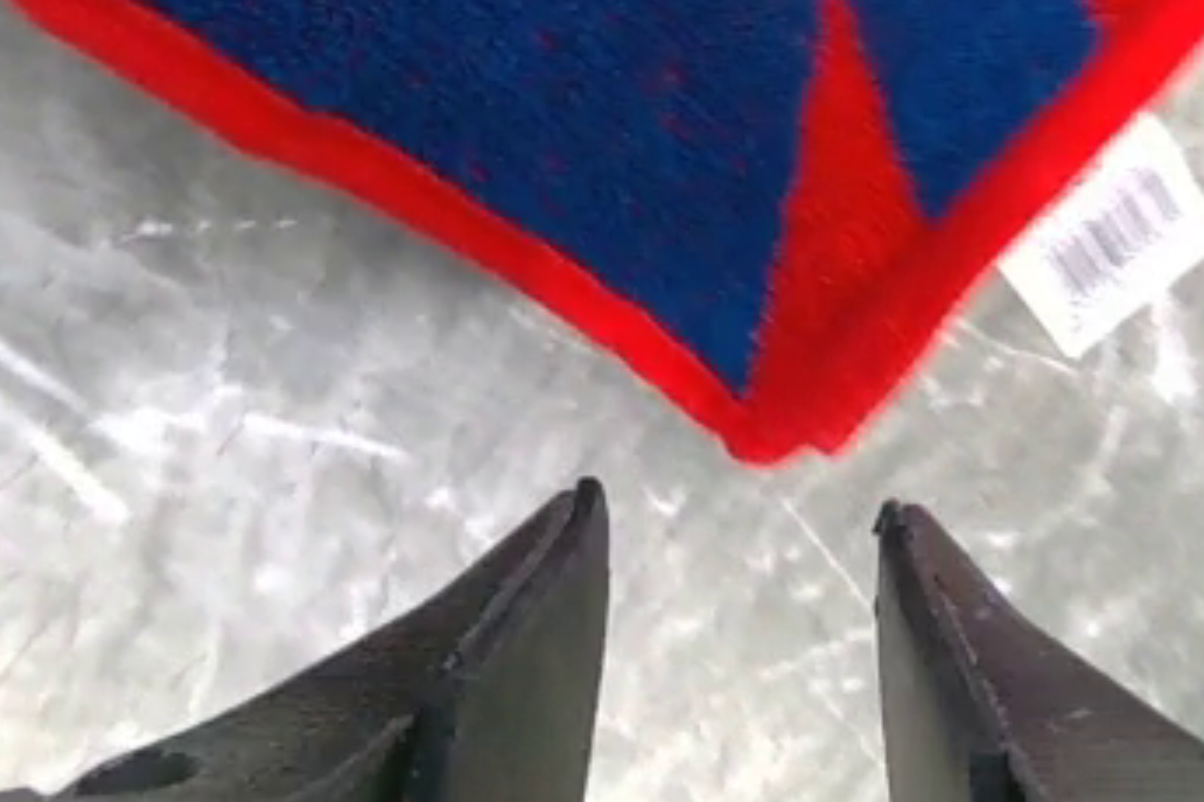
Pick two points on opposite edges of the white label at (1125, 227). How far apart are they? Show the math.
Real size ≈ 3.1 cm
Opposite edges: (1029, 308), (1191, 174)
Size in pixels = √((1191 - 1029)² + (308 - 174)²) = 210 px
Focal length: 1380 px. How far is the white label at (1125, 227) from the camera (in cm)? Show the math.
Depth = focal length × real size / size in pixels = 1380 × 3.1 / 210 = 20.4 cm
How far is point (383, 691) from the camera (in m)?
0.09
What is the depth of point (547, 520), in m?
0.14
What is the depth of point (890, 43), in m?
0.16
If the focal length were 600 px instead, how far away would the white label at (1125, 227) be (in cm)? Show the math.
Depth = focal length × real size / size in pixels = 600 × 3.1 / 210 = 8.9 cm
